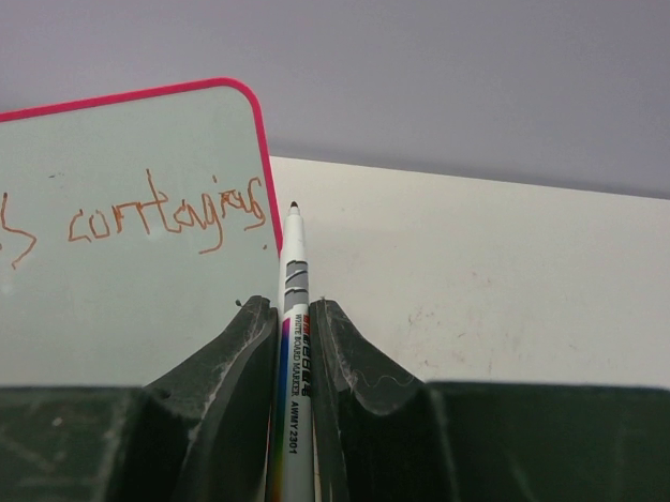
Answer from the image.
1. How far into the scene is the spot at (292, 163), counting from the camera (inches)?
About 26.9 inches.
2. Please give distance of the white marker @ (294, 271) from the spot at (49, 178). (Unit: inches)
About 10.2 inches.
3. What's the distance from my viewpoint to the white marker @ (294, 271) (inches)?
About 5.8 inches.
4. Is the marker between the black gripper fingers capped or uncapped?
The marker is uncapped, with its dark tip exposed.
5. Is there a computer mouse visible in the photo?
No, there is not.
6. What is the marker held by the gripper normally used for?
It is normally used for writing or drawing on a whiteboard.
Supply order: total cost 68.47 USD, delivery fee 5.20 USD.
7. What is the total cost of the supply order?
The total cost of the supply order is 68.47 USD.
